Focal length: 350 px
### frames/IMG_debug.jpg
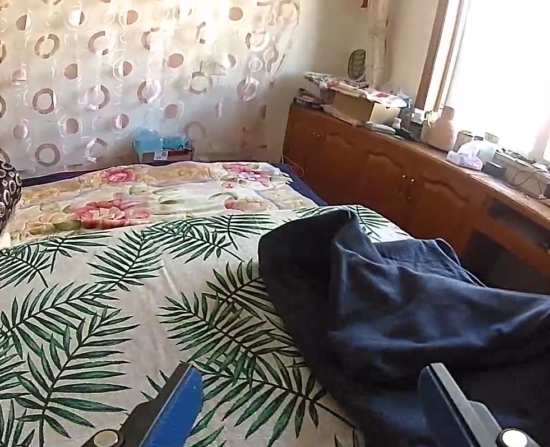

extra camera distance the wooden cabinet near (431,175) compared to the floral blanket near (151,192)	0.22 m
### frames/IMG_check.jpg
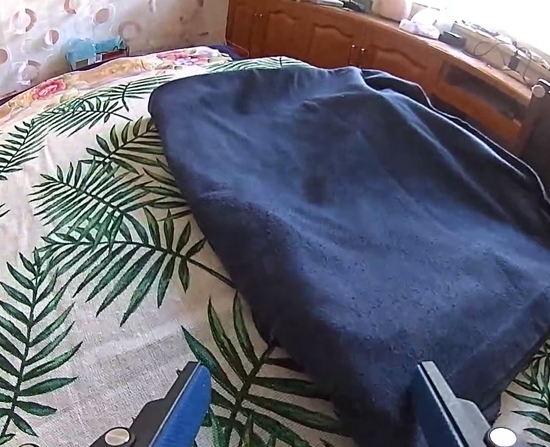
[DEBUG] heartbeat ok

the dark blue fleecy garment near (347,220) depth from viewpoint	0.19 m
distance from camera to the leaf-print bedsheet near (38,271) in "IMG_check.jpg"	0.16 m
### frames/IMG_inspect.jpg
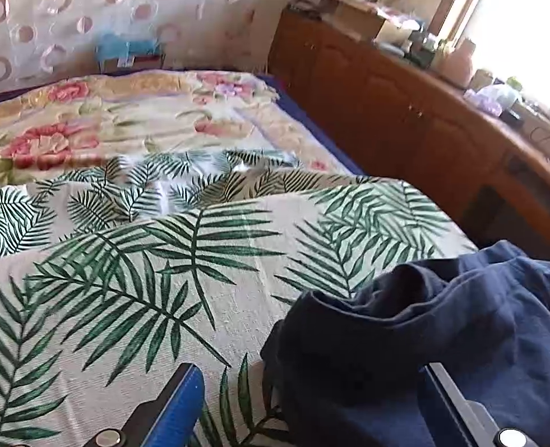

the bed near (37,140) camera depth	0.72 m
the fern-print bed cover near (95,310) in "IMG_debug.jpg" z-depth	0.26 m
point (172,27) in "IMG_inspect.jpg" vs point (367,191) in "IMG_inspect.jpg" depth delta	1.23 m
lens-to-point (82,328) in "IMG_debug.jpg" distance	0.24 m
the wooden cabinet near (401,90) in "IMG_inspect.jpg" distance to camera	1.29 m
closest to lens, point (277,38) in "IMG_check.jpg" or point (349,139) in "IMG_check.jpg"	Point (349,139) in "IMG_check.jpg"
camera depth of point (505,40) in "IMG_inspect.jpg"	1.22 m
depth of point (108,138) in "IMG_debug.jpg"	1.83 m
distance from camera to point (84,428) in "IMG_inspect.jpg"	0.12 m
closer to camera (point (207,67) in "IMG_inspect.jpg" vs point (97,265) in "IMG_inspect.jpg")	Point (97,265) in "IMG_inspect.jpg"
